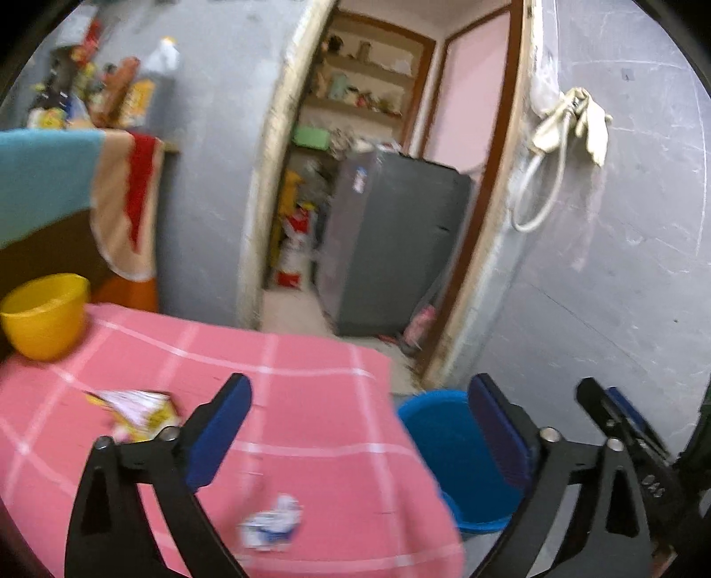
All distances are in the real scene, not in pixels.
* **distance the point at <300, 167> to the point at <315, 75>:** 736 millimeters
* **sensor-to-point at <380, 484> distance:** 175 millimeters
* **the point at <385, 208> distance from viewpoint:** 1042 millimeters
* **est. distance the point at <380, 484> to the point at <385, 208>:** 1009 millimeters
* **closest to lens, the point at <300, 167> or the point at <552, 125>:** The point at <552, 125>
